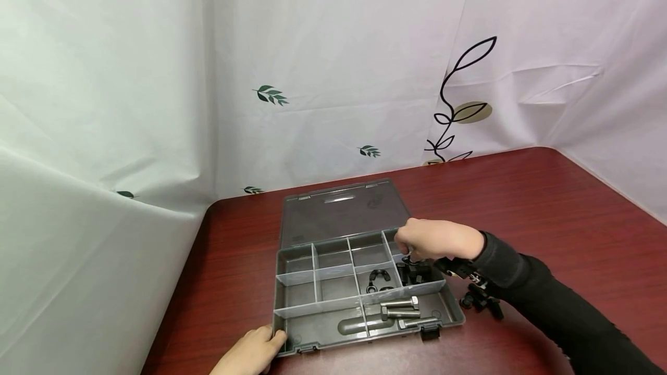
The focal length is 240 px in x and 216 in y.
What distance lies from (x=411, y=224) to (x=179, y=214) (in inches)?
17.08

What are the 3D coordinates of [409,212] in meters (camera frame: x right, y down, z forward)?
(0.166, 0.063, 0.557)

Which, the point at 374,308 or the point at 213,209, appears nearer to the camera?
the point at 374,308

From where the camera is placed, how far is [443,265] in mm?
349

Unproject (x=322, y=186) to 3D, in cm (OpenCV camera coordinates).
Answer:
(-4.9, -0.4, 70.6)

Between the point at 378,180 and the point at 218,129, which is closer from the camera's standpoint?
the point at 218,129

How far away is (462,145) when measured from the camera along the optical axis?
64.7cm

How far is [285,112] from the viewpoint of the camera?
51.0 centimetres

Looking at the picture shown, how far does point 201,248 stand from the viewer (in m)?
0.590

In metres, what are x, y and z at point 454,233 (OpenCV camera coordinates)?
(0.149, 0.065, 0.310)

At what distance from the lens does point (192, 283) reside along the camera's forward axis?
0.520 meters

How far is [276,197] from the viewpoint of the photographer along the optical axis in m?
0.691

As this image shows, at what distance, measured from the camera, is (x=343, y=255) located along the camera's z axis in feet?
1.739

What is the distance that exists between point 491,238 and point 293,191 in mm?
524

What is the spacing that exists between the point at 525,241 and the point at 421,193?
24.4 cm

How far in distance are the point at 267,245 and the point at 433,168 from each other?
506mm

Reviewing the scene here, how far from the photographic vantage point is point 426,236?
31.7 cm

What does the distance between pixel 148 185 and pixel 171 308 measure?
278 millimetres

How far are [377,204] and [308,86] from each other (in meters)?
0.452

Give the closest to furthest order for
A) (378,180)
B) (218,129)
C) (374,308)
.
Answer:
1. (374,308)
2. (218,129)
3. (378,180)

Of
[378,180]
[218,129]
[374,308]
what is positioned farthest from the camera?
[378,180]

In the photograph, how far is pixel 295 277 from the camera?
0.465m
